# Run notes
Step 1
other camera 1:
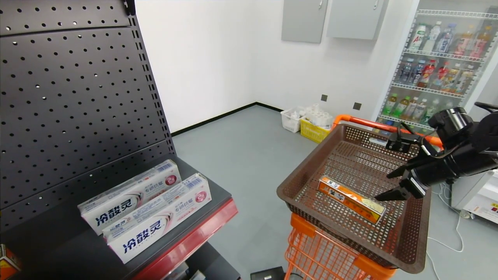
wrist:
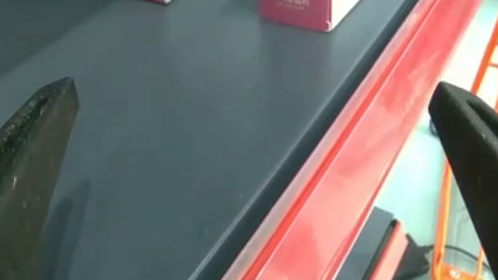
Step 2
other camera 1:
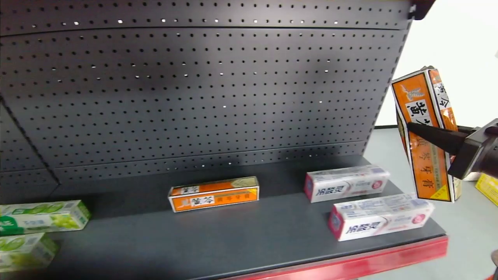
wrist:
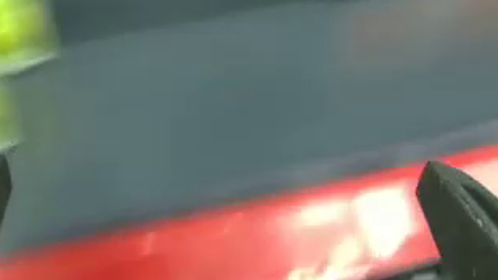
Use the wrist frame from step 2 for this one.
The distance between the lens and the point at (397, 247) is 211 mm.
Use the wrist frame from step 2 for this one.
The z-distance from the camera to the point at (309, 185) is 211 mm.
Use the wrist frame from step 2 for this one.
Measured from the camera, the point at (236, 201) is 202 mm away.
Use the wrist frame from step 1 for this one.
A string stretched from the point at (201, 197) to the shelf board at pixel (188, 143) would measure 28 mm.
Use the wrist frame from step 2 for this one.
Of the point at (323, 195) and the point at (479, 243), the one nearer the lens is the point at (479, 243).
